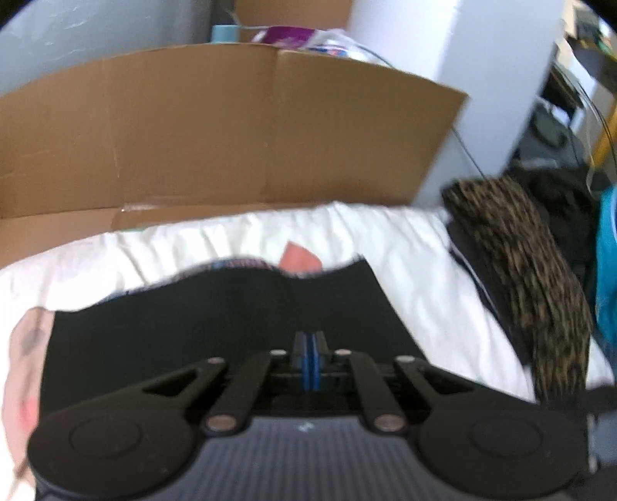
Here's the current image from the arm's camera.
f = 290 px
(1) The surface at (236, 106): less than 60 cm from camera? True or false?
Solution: True
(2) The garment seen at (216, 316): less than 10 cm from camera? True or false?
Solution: False
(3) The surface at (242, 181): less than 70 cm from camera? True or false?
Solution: True
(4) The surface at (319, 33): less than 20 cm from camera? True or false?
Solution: False
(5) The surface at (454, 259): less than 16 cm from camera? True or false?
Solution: False
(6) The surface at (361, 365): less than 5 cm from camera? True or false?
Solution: False
